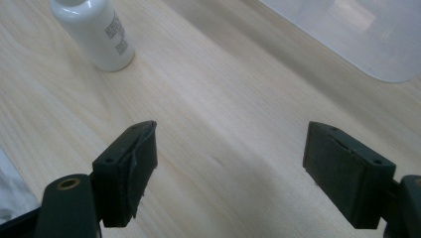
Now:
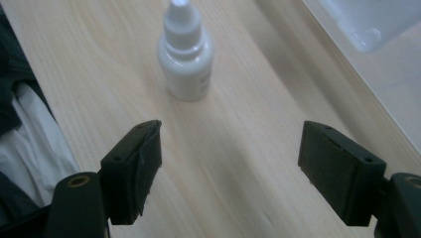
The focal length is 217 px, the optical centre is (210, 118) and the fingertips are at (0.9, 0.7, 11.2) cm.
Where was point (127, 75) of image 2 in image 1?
[53, 64]
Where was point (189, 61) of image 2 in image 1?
[82, 5]
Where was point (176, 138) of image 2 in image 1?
[108, 107]
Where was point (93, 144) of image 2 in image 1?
[24, 133]
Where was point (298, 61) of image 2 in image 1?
[217, 15]
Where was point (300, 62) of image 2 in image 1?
[219, 15]
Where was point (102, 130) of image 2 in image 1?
[32, 117]
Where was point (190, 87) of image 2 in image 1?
[101, 46]
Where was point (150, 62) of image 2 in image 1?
[74, 47]
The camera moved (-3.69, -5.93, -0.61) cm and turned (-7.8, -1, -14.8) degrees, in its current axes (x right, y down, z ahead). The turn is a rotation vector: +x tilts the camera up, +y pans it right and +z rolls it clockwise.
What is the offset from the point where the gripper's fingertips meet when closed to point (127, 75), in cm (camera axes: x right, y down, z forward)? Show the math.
In image 1: (53, 64)
Lens distortion: small
With the camera's turn undone = (53, 64) rotated by (7.8, 1, 14.8) degrees = (73, -8)
Parallax in y = -8 - 75 = -83 px
Pixels from centre = -8 - 118 = -126 px
Depth = (focal length * move down - pixels from centre * move ahead) / parallax = (217 * (-5.93) - (-126) * (-0.61)) / (-83) = (-1286.81 - 76.86) / (-83) = -1363.67 / (-83) = 16.4 cm
Right of the camera = (x - centre x) * depth / focal length = (127 - 210) * 16.4 / 217 = -6.3 cm
Down from the camera = (y - centre y) * depth / focal length = (75 - 118) * 16.4 / 217 = -3.2 cm
Offset = (right, down, depth) - fingertips = (-6.3, -3.2, 16.4) - (0.9, 0.7, 11.2) = (-7.2, -3.9, 5.2) cm
Between the fingers? no
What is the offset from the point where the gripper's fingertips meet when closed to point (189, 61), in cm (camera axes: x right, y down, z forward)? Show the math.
In image 1: (82, 5)
Lens distortion: small
With the camera's turn undone = (82, 5) rotated by (7.8, 1, 14.8) degrees = (115, -66)
Parallax in y = -66 - 61 = -127 px
Pixels from centre = -66 - 118 = -184 px
Depth = (focal length * move down - pixels from centre * move ahead) / parallax = (217 * (-5.93) - (-184) * (-0.61)) / (-127) = (-1286.81 - 112.24) / (-127) = -1399.05 / (-127) = 11.0 cm
Right of the camera = (x - centre x) * depth / focal length = (189 - 210) * 11.0 / 217 = -1.1 cm
Down from the camera = (y - centre y) * depth / focal length = (61 - 118) * 11.0 / 217 = -2.9 cm
Offset = (right, down, depth) - fingertips = (-1.1, -2.9, 11.0) - (0.9, 0.7, 11.2) = (-2.0, -3.6, -0.2) cm
Between the fingers? no
